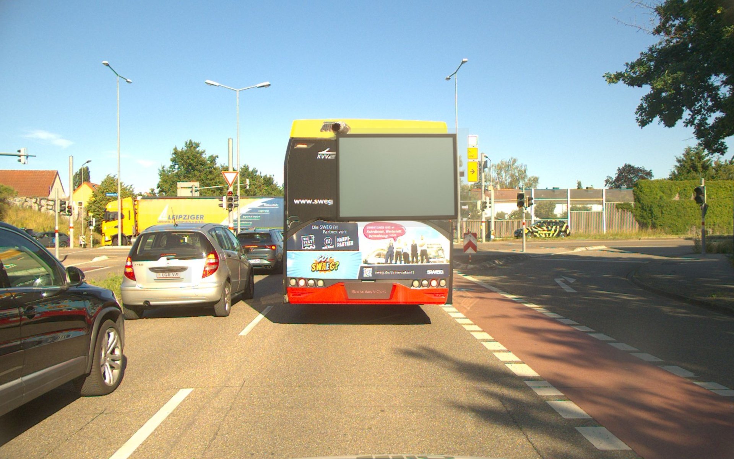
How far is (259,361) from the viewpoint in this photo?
7144 millimetres

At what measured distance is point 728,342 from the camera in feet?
28.2

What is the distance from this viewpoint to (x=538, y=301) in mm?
12983

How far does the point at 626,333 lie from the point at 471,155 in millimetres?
22226

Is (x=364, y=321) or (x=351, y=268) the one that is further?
(x=364, y=321)

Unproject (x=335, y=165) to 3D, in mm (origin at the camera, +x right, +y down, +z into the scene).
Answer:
(-550, -848, 9034)

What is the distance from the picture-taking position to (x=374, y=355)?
7.56 metres

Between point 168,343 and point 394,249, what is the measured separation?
3.35 m

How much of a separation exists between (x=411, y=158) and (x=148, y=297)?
487cm

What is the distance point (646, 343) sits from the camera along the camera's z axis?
8.42m

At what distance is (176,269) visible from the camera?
10.3 metres

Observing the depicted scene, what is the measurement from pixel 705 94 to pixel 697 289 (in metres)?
4.42

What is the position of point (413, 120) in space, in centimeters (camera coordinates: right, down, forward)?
(61, -149, 919)

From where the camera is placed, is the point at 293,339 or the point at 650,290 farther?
the point at 650,290

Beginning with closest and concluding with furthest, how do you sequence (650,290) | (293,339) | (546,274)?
1. (293,339)
2. (650,290)
3. (546,274)

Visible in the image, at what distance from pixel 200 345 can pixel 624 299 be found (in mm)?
9317

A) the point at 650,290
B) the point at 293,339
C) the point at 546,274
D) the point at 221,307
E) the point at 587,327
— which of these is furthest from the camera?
the point at 546,274

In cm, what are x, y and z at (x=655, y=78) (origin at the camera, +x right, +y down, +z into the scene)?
(641, -319, 1402)

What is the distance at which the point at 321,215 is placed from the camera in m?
9.06

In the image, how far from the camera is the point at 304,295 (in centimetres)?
918

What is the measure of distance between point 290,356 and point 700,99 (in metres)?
12.2

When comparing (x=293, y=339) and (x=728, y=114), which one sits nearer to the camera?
(x=293, y=339)

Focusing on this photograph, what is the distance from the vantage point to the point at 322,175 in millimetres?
9058
